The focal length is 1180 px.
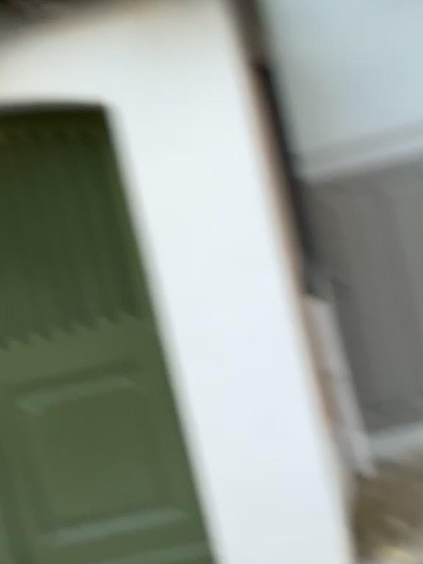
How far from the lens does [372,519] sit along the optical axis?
170 inches

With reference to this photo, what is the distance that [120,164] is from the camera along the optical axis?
411 centimetres

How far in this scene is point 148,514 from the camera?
14.0 feet

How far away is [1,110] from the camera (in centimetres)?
421

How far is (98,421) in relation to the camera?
14.1ft

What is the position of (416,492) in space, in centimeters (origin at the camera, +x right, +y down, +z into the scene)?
(80, 82, 453)

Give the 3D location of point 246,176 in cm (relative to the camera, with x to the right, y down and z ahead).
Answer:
(12, -35, 404)

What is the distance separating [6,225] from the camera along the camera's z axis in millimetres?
4315

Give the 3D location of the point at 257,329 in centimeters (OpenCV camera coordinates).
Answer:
(16, 16, 403)

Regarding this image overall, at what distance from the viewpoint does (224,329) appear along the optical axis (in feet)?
13.2

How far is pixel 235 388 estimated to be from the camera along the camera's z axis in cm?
403

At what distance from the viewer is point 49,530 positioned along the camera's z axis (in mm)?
4306
